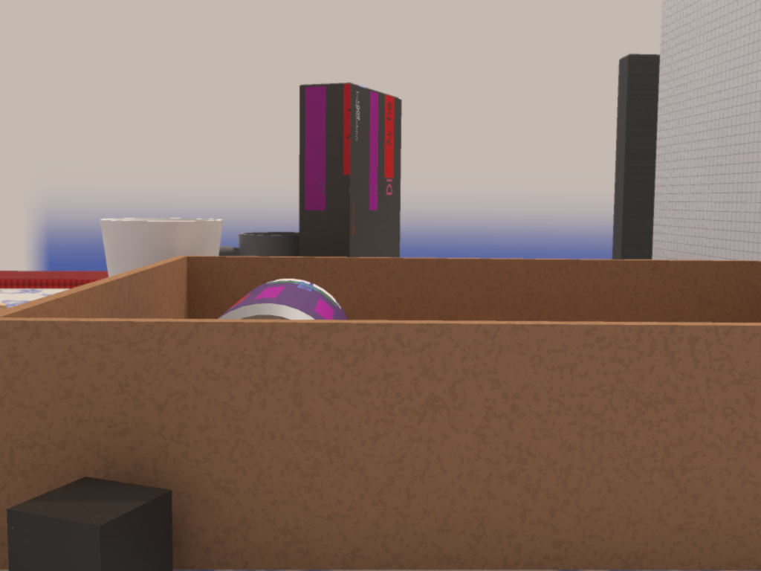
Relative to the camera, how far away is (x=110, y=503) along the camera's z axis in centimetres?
23.7

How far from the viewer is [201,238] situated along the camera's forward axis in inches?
22.46

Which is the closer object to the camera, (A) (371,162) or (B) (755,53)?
(A) (371,162)

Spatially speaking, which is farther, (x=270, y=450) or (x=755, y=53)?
(x=755, y=53)

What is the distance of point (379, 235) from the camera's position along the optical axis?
25.16 inches

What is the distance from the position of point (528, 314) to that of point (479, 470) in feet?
0.991

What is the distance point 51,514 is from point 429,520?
107 millimetres

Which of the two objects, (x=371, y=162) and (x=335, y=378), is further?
(x=371, y=162)

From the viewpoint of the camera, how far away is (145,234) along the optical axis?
55.5 cm

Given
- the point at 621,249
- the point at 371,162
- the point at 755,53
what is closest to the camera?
the point at 371,162

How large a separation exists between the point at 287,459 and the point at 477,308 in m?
0.309

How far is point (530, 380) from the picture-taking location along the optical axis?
265 millimetres

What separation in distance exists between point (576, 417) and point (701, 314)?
0.330 m

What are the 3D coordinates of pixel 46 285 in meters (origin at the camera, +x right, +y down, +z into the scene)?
(-1.005, 0.001, 2.687)

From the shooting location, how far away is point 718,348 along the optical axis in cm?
26.5

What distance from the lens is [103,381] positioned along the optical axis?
0.860 feet

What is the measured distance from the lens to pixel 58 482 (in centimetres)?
26.5

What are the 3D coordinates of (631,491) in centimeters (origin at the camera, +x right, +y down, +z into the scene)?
(7.5, 6.2, 26.9)

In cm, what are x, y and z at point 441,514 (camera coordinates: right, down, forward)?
(1.8, 6.9, 26.8)

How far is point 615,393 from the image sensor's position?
0.266 meters

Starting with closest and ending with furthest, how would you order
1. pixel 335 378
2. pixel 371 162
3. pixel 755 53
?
pixel 335 378 → pixel 371 162 → pixel 755 53

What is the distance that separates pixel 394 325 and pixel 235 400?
52mm

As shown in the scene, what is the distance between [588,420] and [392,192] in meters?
0.412
